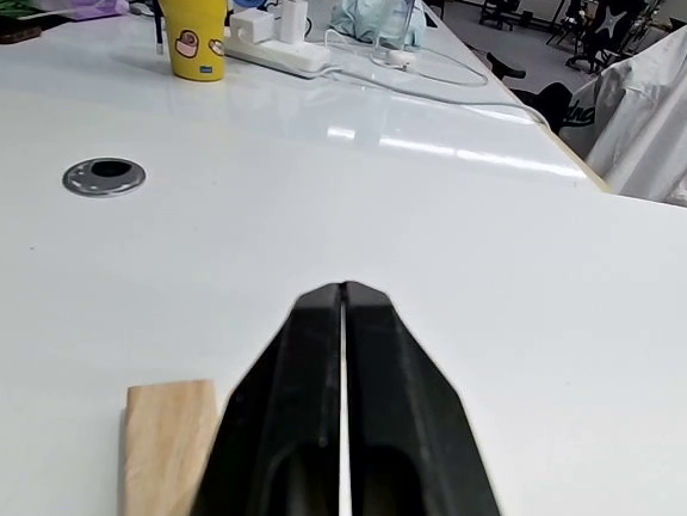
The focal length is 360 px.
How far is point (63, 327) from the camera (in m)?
0.194
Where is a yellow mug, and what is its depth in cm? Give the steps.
Pixel: (193, 0)
Opposite edges: (166, 28), (223, 28)
Size in the image = 223 - 166 = 57 px
Physical size ≈ 7.0 cm
Distance = focal length · physical size / size in the image = 360 · 7.0 / 57 = 44.2 cm
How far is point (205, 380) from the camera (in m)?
0.166
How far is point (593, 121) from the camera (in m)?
1.064
